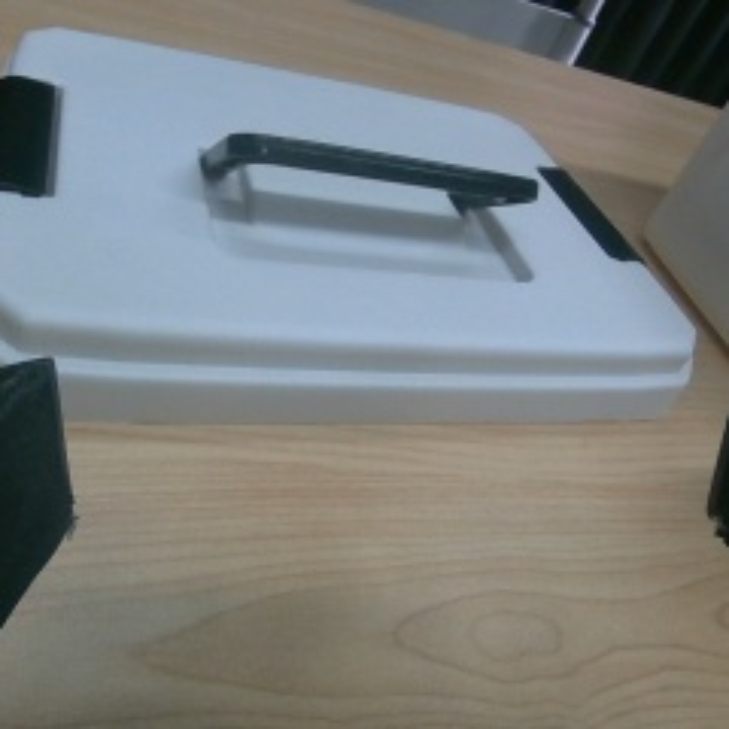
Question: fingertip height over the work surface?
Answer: I'd estimate 6.1 centimeters.

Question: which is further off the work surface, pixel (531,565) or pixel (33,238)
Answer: It's pixel (33,238).

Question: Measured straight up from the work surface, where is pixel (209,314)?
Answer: It's 2.7 centimeters up.

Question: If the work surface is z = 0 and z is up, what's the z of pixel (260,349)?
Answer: It's 2.3 centimeters up.

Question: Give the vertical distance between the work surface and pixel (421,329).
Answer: It's 2.8 centimeters up.

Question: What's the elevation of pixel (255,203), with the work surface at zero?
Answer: Its height is 2.6 centimeters.

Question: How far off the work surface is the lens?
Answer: It's 13.9 centimeters up.

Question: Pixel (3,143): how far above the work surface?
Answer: Its height is 2.9 centimeters.

